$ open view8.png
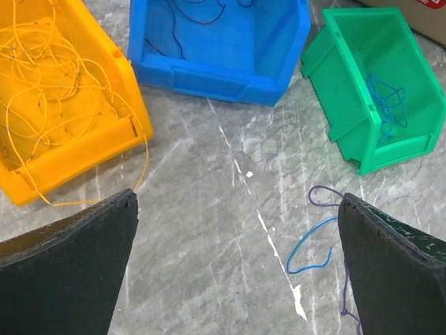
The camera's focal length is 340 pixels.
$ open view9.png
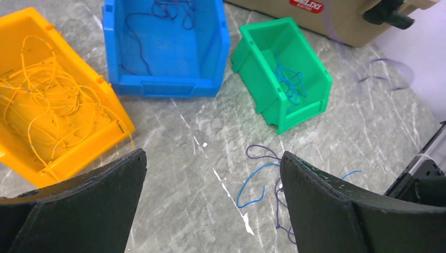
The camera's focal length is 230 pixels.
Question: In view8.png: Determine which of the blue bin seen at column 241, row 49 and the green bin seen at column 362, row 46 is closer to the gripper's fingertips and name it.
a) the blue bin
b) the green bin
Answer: a

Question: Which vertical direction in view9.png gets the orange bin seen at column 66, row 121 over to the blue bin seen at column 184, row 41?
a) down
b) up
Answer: b

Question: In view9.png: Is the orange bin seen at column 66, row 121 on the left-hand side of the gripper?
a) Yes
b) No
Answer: a

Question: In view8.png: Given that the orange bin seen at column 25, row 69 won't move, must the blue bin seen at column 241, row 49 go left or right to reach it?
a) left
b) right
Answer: a

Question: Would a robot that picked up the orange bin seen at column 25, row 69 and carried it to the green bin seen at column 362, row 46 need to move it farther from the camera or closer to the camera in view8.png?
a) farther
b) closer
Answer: a

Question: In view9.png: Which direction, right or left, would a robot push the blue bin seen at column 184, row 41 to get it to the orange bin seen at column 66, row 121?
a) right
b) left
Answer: b

